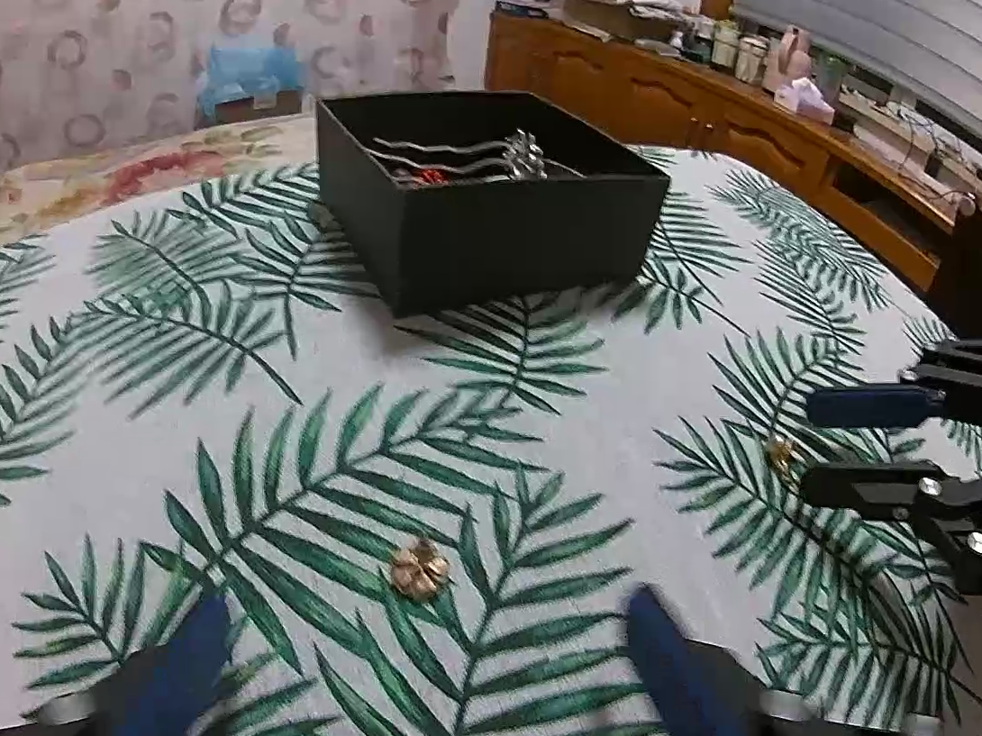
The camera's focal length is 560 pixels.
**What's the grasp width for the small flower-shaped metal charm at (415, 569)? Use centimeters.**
1.5cm.

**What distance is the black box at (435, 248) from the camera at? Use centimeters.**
19.3cm.

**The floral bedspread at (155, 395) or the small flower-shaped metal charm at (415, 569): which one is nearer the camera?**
The small flower-shaped metal charm.

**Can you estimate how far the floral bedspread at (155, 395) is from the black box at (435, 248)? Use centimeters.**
11.4cm.

